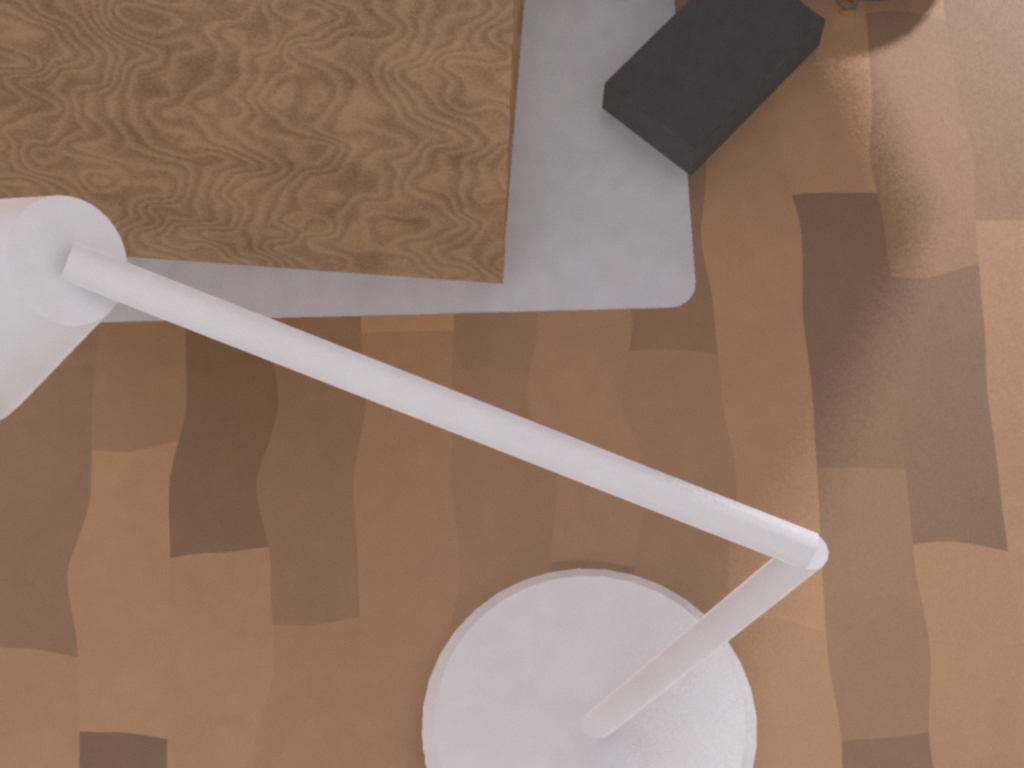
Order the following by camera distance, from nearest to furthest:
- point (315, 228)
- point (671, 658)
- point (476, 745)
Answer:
1. point (671, 658)
2. point (476, 745)
3. point (315, 228)

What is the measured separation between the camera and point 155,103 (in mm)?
1030

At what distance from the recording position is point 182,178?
108.4 centimetres

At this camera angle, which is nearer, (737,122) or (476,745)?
(476,745)

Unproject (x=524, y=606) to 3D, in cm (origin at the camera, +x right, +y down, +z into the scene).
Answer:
(0.5, 9.0, 107.1)

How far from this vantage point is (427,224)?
110.5 cm

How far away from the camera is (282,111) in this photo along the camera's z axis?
1029 mm

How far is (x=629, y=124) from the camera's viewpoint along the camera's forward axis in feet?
3.870

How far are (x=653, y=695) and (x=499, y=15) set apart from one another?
25.5cm

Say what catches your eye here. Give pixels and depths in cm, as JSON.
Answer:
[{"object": "nut", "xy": [846, 10], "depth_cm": 120.7}]

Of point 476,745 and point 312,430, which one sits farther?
point 312,430

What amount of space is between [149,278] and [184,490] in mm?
321

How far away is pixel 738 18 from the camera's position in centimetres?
118.2

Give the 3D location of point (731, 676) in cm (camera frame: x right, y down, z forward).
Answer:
(8.8, 11.7, 106.1)

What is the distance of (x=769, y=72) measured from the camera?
117.1 cm

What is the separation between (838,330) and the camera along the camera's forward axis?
1.145 m

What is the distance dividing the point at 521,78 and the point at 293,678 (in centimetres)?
29.7
